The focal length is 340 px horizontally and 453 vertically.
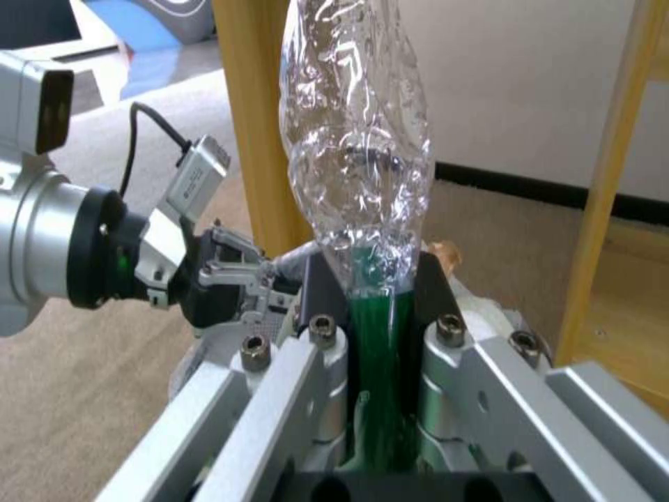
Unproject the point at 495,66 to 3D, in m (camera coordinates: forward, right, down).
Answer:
(0.991, 0.468, -0.404)

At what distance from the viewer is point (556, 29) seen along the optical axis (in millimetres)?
878

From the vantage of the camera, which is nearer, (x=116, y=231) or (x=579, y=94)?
(x=116, y=231)

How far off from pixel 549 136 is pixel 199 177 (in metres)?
1.031

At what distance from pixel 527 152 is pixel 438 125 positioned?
0.927 ft

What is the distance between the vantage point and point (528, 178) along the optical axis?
1047 mm

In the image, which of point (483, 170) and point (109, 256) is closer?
point (109, 256)

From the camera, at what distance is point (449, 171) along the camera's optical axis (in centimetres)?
117.9

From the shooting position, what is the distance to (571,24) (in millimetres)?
856

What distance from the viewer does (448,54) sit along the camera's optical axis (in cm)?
105.4

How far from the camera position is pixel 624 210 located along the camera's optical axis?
92.1 cm

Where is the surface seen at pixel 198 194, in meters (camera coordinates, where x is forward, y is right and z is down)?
(0.283, -0.116, -0.034)

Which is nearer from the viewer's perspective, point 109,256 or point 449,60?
point 109,256

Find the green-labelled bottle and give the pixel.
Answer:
[356, 140]

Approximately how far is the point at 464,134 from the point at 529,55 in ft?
0.805

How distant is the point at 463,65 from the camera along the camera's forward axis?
1040 mm

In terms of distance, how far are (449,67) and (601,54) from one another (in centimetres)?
38.8

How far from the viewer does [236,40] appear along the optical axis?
0.696m
